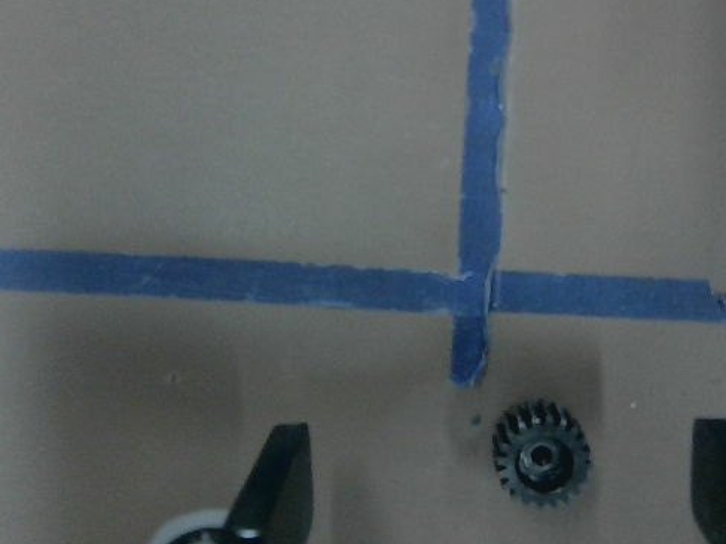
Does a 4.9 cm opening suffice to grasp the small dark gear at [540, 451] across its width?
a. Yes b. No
a. Yes
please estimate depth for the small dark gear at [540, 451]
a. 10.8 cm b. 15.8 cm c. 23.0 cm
b. 15.8 cm
